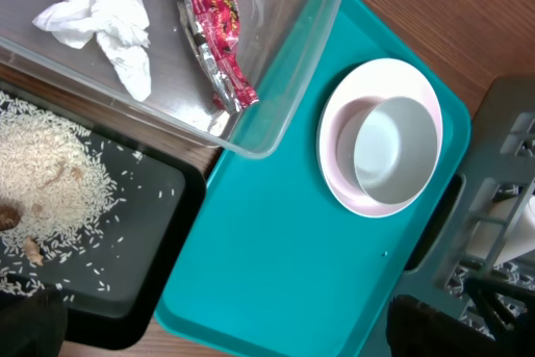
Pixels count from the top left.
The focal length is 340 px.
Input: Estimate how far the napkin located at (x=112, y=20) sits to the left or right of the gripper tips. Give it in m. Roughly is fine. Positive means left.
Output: 0.09
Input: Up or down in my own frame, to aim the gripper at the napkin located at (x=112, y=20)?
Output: up
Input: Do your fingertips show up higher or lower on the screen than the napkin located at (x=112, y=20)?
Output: lower
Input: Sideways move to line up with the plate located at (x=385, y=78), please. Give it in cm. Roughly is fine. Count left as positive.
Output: -18
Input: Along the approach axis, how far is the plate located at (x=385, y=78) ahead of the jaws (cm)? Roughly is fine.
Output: 34
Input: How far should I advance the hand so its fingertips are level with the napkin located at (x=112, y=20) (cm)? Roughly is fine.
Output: 22
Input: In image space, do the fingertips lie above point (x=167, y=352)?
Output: yes
